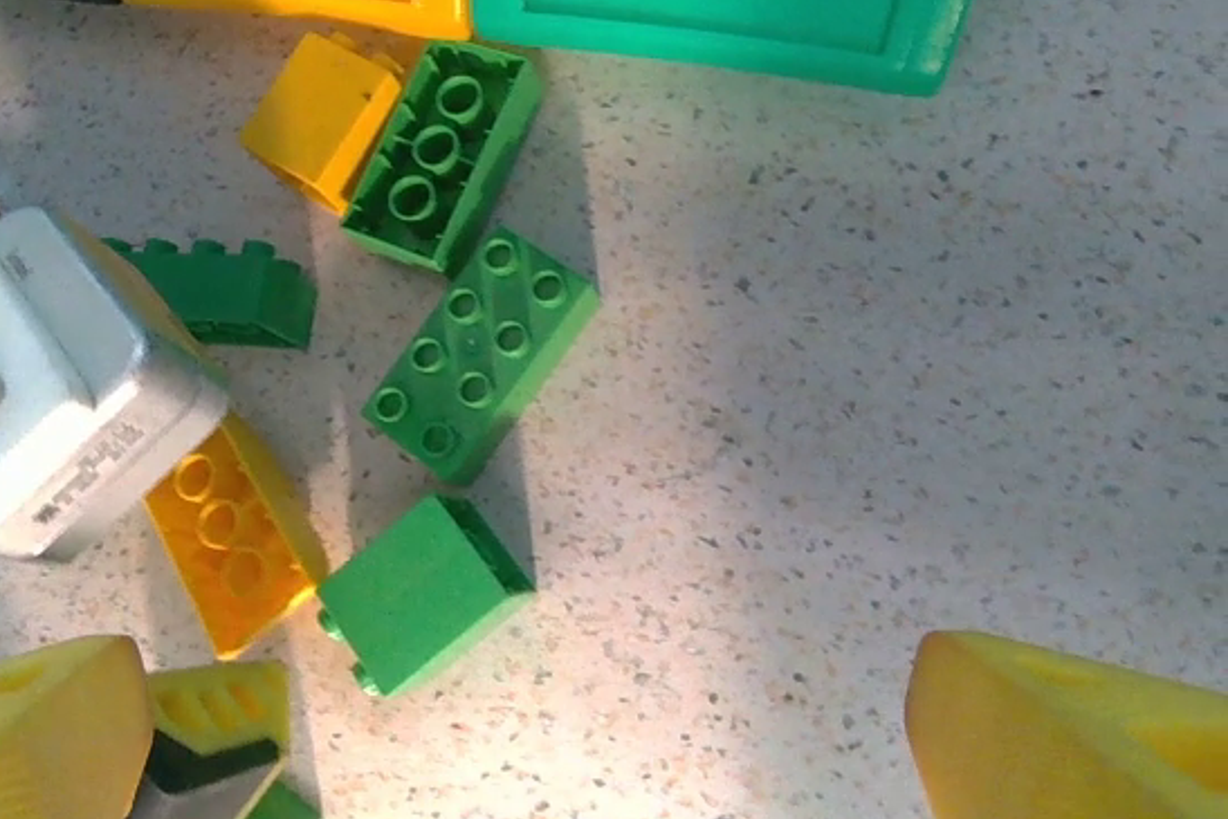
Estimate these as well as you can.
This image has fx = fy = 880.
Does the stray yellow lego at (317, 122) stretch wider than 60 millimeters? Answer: No.
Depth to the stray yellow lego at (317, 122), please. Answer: Around 24.3 centimeters.
